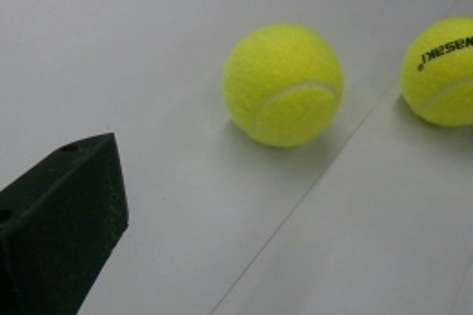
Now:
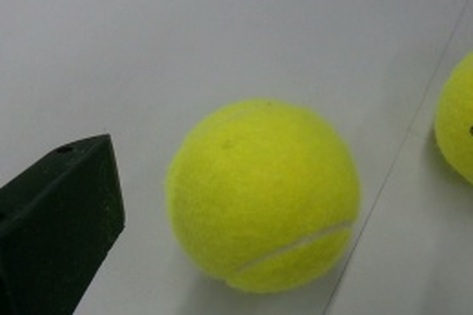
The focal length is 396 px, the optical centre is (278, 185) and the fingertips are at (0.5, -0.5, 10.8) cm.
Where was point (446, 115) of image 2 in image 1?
[404, 65]
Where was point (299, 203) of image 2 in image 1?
[305, 60]
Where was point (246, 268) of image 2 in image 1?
[271, 99]
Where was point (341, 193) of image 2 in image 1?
[329, 67]
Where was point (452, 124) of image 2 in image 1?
[407, 70]
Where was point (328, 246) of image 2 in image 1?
[320, 95]
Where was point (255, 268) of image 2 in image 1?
[276, 99]
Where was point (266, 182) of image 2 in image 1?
[287, 46]
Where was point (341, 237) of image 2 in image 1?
[328, 96]
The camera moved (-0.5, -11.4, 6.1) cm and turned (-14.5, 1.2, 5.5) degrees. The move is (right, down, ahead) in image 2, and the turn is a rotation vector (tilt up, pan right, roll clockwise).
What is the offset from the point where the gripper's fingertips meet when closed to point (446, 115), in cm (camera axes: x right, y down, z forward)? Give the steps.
Same point in image 1: (404, 65)
Lens distortion: small
Corrected for the turn = (404, 65) rotated by (14.5, -1.2, -5.5) degrees = (391, -68)
Disparity in y = -68 - 115 = -183 px
Pixels from centre = -68 - 185 = -253 px
Depth = (focal length * move down - pixels from centre * move ahead) / disparity = (396 * (-11.4) - (-253) * 6.1) / (-183) = (-4514.4 - (-1543.3)) / (-183) = -2971.1 / (-183) = 16.2 cm
Right of the camera = (x - centre x) * depth / focal length = (446 - 278) * 16.2 / 396 = 6.9 cm
Down from the camera = (y - centre y) * depth / focal length = (115 - 185) * 16.2 / 396 = -2.9 cm
From the fingertips = (right, down, depth) - fingertips = (6.9, -2.9, 16.2) - (0.5, -0.5, 10.8) = (6.4, -2.4, 5.4) cm
Between the fingers? no
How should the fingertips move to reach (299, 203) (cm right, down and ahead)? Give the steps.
Same point in image 1: (305, 60)
Lens distortion: small
Corrected for the turn = (305, 60) rotated by (14.5, -1.2, -5.5) degrees = (281, -64)
Disparity in y = -64 - 203 = -267 px
Pixels from centre = -64 - 185 = -249 px
Depth = (focal length * move down - pixels from centre * move ahead) / disparity = (396 * (-11.4) - (-249) * 6.1) / (-267) = (-4514.4 - (-1518.9)) / (-267) = -2995.5 / (-267) = 11.2 cm
Right of the camera = (x - centre x) * depth / focal length = (299 - 278) * 11.2 / 396 = 0.6 cm
Down from the camera = (y - centre y) * depth / focal length = (203 - 185) * 11.2 / 396 = 0.5 cm
From the fingertips = (right, down, depth) - fingertips = (0.6, 0.5, 11.2) - (0.5, -0.5, 10.8) = (0.1, 1.0, 0.4) cm
Between the fingers? maybe
